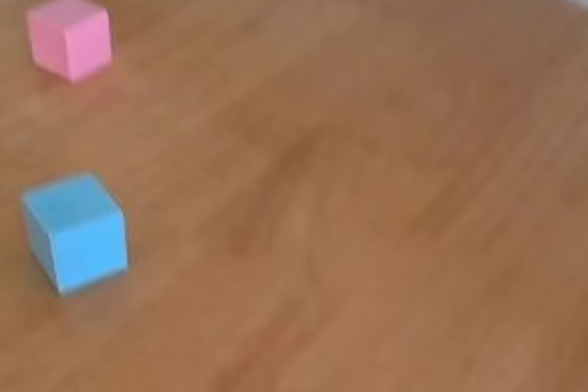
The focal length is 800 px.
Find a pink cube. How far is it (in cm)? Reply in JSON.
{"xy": [69, 27], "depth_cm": 40.5}
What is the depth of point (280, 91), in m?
0.43
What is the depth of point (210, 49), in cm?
46.2
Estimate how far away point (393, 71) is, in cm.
45.8
